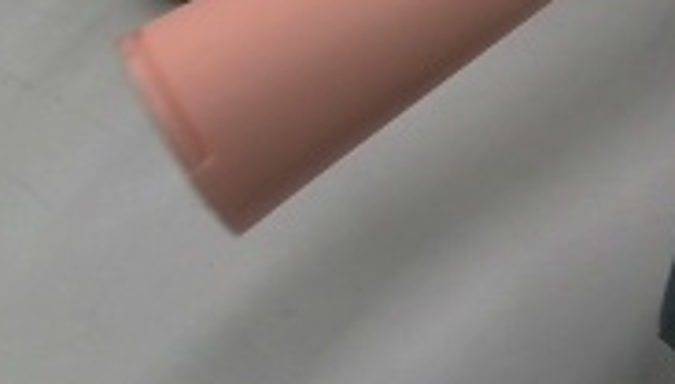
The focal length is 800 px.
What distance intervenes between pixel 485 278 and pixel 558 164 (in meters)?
0.028

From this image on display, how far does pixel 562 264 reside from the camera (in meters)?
0.146

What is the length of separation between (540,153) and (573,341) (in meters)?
0.043

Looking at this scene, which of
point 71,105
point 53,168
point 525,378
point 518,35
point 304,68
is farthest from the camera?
point 71,105

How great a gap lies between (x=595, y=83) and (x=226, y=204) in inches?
3.96

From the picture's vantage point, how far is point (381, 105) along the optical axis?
0.109m

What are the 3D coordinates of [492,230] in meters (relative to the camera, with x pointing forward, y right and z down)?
(0.157, 0.029, 0.008)

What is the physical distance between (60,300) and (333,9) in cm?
12.4

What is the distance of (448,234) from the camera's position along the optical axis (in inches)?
6.29

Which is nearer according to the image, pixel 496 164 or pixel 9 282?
pixel 496 164

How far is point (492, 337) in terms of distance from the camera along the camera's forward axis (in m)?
0.141

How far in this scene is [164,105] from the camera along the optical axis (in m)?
0.094

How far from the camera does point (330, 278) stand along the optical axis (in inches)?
6.46

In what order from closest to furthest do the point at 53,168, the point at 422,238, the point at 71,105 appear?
1. the point at 422,238
2. the point at 53,168
3. the point at 71,105

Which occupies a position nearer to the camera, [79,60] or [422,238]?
[422,238]

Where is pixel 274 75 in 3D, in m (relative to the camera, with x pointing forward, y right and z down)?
(0.099, -0.008, -0.014)

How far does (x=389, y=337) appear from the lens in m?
0.149

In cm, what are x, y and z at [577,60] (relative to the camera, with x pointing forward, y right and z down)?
(17.8, 4.9, -2.7)

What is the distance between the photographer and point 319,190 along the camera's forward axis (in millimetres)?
183

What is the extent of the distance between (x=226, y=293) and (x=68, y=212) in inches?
2.73

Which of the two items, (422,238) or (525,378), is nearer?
(525,378)

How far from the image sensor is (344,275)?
0.163m

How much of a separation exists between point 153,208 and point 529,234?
0.316ft
